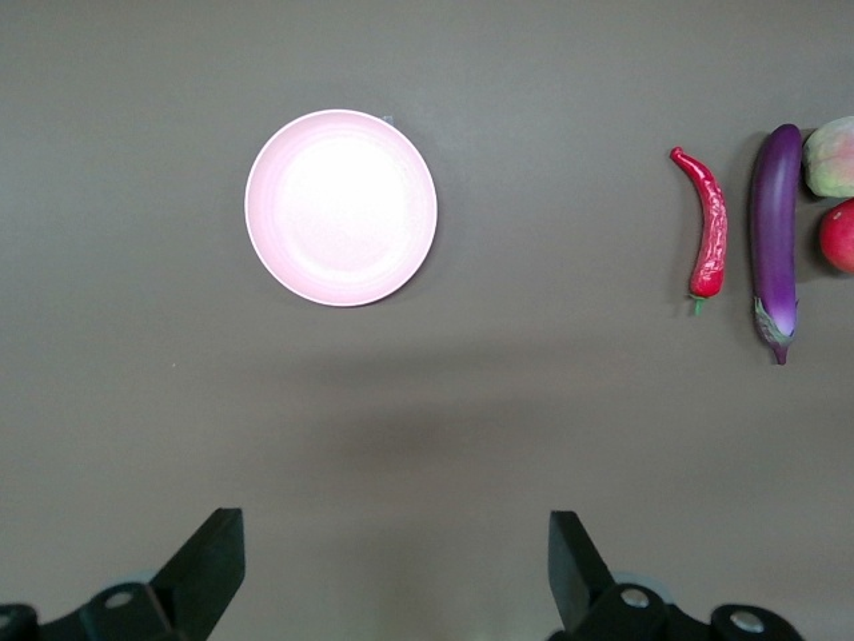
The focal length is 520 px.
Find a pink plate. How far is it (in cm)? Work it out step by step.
Location: (339, 187)
Endpoints: (340, 110), (340, 305)
Size in pixels = 305 - 110 = 195 px
Actual size: about 19.7 cm
Distance = focal length * actual size / size in pixels = 520 * 19.7 / 195 = 52.5 cm
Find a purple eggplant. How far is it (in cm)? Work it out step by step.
Location: (775, 174)
Endpoints: (770, 346), (777, 128)
Size in pixels = sqrt((777 - 770)^2 + (346 - 128)^2) = 218 px
Actual size: about 22.6 cm
Distance = focal length * actual size / size in pixels = 520 * 22.6 / 218 = 53.9 cm
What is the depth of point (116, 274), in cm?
56.4
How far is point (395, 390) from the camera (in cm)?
58.6
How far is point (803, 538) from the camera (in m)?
0.616
